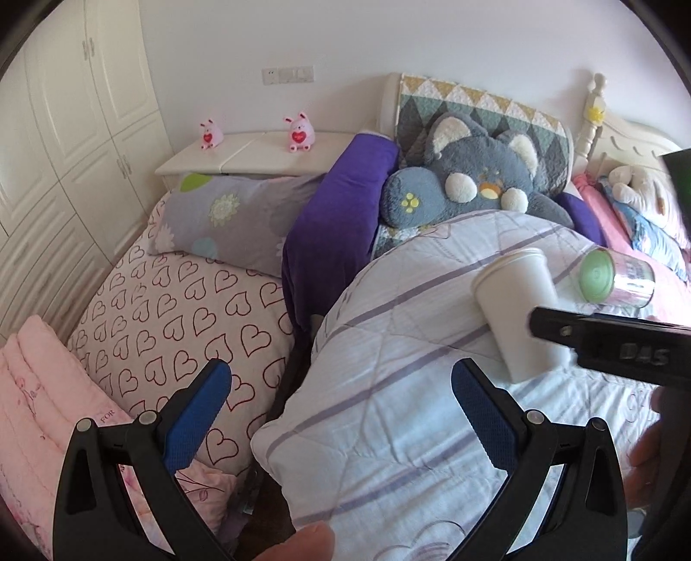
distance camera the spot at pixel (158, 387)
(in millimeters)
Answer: 584mm.
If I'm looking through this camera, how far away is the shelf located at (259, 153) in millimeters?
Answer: 994mm.
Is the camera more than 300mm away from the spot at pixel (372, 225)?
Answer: Yep.
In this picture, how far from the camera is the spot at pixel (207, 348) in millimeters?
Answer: 663mm.
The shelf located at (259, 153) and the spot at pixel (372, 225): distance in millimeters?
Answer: 711mm.
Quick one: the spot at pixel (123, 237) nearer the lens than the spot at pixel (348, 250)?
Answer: Nope.
